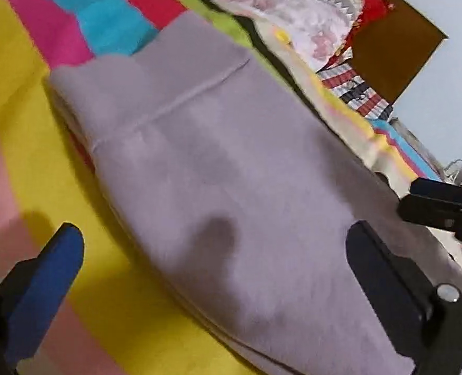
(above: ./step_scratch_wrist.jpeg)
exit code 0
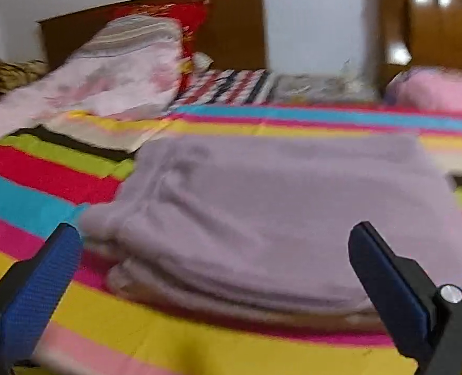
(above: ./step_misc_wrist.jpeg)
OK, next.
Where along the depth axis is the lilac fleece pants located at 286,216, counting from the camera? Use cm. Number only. 25.9
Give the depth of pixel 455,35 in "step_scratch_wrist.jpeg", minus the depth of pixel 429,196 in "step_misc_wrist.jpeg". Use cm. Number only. 88.4
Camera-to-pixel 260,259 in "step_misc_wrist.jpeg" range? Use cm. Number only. 22.5
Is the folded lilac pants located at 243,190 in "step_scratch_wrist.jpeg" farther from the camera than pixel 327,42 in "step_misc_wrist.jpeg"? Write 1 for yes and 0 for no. 0
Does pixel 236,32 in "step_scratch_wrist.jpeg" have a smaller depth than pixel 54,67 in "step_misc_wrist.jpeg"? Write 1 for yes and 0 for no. 1
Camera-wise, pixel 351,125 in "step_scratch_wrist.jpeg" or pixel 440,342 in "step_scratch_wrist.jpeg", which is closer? pixel 440,342 in "step_scratch_wrist.jpeg"
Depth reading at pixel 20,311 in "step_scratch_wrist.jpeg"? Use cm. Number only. 6.6
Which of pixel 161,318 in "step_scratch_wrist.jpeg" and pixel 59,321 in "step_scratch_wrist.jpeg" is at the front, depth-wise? pixel 59,321 in "step_scratch_wrist.jpeg"
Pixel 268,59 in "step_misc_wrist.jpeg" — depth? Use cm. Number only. 160.9
